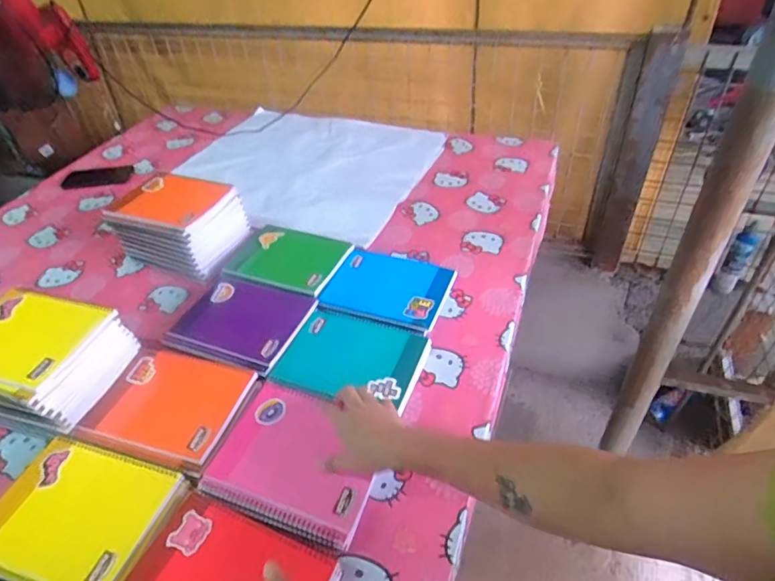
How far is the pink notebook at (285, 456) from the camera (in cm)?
61.2
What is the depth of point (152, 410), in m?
0.68
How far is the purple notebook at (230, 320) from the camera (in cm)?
80.3
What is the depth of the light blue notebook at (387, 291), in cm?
83.3
